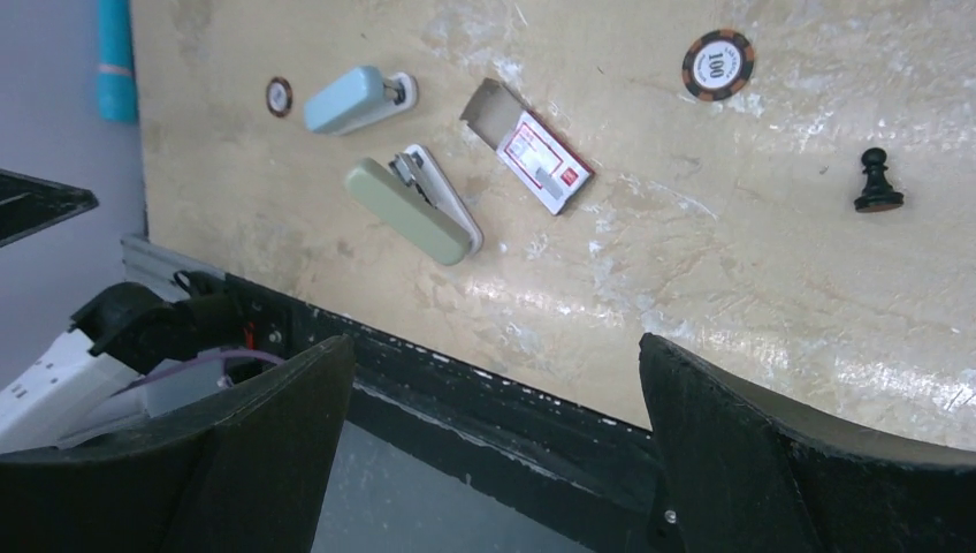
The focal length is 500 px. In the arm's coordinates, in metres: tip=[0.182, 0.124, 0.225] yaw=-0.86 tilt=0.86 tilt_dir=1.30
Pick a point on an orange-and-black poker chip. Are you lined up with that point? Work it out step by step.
Orange-and-black poker chip: at (719, 58)
Spot straight below the gripper: (670, 286)
Gap right in the picture: about 0.025 m
Gap up in the picture: about 0.139 m
Picture right, in the arm's axes = (cos(yaw), sin(yaw)) = (cos(-0.86), sin(-0.86)) = (0.652, -0.758)
Picture up, in the arm's axes = (-sin(yaw), cos(yaw)) = (0.758, 0.652)
Move = gap right * picture right + gap up * picture up = 0.025 * (0.652, -0.758) + 0.139 * (0.758, 0.652) = (0.122, 0.072) m
Goal = tip + move = (0.182, 0.124) + (0.122, 0.072) = (0.304, 0.196) m
Distance to move = sqrt(0.122^2 + 0.072^2) = 0.142 m
Lined up (within 0.02 m)? 0.142 >= 0.02, so no
